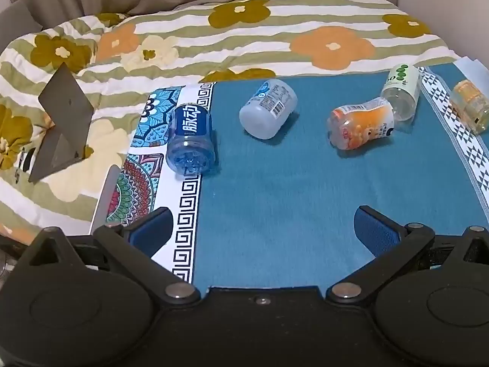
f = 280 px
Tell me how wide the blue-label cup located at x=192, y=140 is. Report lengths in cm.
Close to 5.9 cm.

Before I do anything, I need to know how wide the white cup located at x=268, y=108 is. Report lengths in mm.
Something like 59 mm.

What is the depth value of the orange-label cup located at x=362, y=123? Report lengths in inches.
Approximately 13.8 in.

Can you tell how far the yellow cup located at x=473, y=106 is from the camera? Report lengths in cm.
Looks like 36.5 cm.

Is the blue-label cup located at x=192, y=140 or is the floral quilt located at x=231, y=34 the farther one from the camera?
The floral quilt sits farther back.

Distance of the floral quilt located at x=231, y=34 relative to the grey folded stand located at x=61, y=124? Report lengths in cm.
It comes to 68.3 cm.

